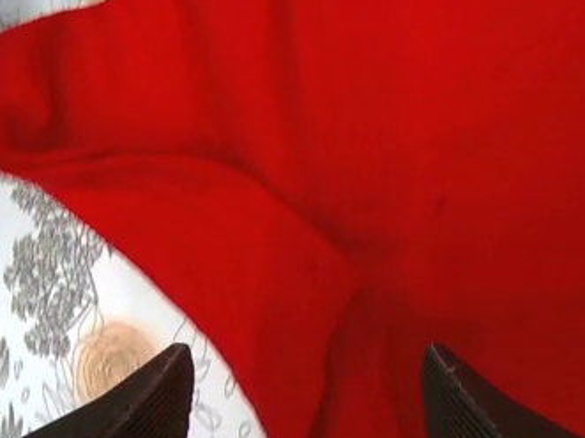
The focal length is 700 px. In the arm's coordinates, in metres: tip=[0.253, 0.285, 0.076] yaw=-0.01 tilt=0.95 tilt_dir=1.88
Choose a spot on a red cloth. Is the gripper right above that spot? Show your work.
Red cloth: pixel (525, 105)
Going straight down, the gripper lands at: (385, 339)
Error right in the image ≈ 0.039 m
Error up in the image ≈ 0.063 m
Image right, in the arm's axes = (cos(yaw), sin(yaw)) = (cos(-0.01), sin(-0.01)) = (1.000, -0.010)
Image up, in the arm's axes = (-sin(yaw), cos(yaw)) = (0.010, 1.000)
Move = error right · image right + error up · image up = 0.039 · (1.000, -0.010) + 0.063 · (0.010, 1.000) = (0.040, 0.063) m
Goal = tip + move = (0.253, 0.285) + (0.040, 0.063) = (0.293, 0.348) m
Distance to move = √(0.040² + 0.063²) = 0.075 m
Lined up (within 0.02 m)? 0.075 ≥ 0.02, so no
